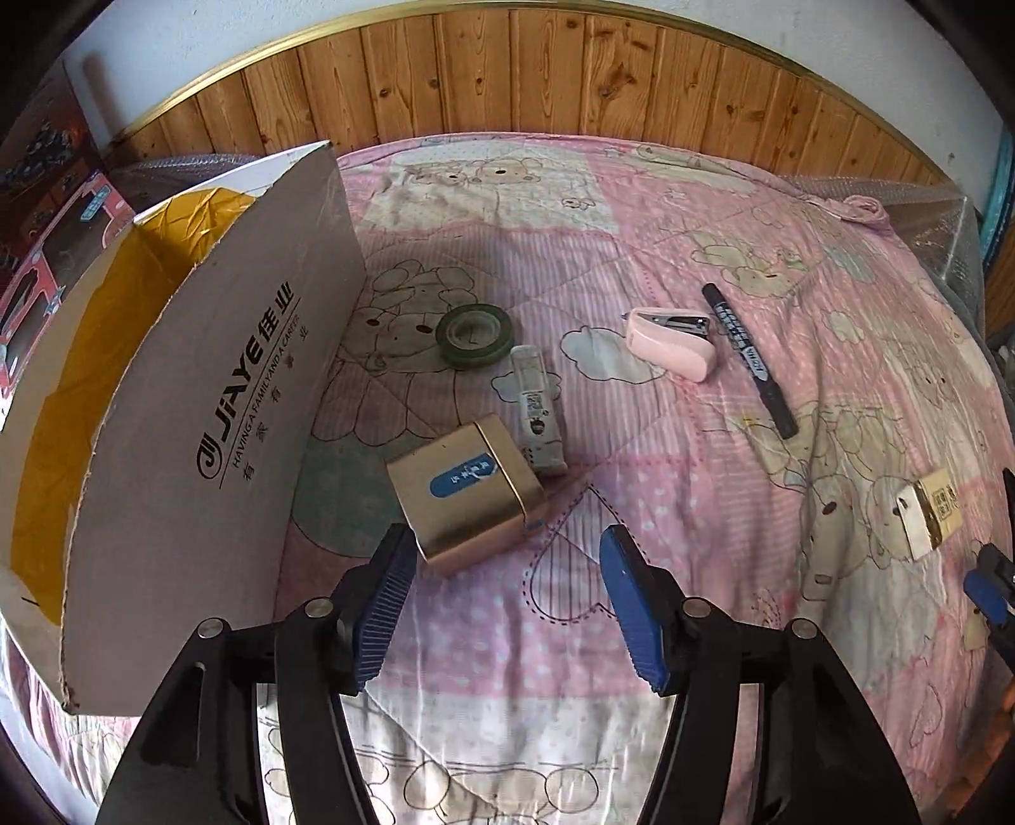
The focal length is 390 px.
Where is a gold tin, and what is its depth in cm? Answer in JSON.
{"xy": [467, 499], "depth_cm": 14.3}
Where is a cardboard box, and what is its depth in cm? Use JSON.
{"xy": [210, 407], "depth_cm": 11.9}
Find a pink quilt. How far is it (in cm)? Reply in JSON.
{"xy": [635, 210], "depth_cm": 32.9}
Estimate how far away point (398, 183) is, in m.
0.37
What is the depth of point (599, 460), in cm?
19.8
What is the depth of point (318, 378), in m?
0.21
